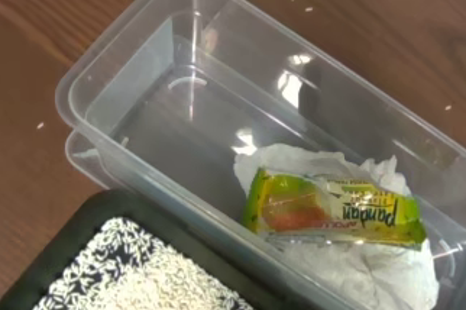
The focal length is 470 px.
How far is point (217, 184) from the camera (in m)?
0.377
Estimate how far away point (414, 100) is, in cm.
44.7
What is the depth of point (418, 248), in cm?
35.0
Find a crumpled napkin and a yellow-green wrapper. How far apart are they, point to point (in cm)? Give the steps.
Crumpled napkin: at (369, 265), depth ≈ 35.4 cm
Yellow-green wrapper: at (335, 210), depth ≈ 35.1 cm
Difference across the image ≈ 4.9 cm
Depth difference = 35.4 − 35.1 = 0.3 cm
Straight-line distance = √(difference across the image² + depth difference²) = √(4.9² + 0.3²) = 4.9 cm
